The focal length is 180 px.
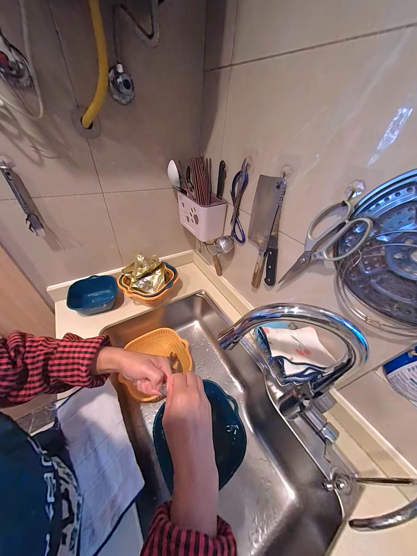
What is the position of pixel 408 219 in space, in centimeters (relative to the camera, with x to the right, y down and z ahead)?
(29.3, -8.6, 25.8)

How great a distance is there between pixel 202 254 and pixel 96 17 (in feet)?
2.166

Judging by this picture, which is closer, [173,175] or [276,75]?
[276,75]

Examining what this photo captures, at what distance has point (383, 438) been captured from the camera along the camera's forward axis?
378 mm

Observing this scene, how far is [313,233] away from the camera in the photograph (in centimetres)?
37.6

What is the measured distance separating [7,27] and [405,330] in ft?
2.859

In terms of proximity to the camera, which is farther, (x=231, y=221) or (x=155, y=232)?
(x=155, y=232)

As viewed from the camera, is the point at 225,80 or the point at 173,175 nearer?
the point at 225,80

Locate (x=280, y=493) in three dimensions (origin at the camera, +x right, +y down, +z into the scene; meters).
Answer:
(0.194, 0.581, 0.475)

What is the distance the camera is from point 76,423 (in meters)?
0.399

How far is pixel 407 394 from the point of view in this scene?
325 mm

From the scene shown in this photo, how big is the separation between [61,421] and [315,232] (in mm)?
697

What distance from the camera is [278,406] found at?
1.597 feet

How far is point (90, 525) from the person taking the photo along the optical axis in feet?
0.986

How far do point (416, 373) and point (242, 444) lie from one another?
0.457 m

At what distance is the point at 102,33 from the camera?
0.362 m

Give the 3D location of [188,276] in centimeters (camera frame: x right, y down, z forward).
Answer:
(-9.7, -0.8, 85.1)

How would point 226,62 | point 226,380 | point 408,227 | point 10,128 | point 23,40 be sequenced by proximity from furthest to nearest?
point 226,380 → point 226,62 → point 10,128 → point 23,40 → point 408,227

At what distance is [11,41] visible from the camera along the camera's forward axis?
337mm

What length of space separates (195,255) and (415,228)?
28.76 inches

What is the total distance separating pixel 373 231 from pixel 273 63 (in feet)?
1.324

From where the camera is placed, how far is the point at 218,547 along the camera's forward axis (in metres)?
0.168

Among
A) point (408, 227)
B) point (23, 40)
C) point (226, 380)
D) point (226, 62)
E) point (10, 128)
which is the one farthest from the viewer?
point (226, 380)
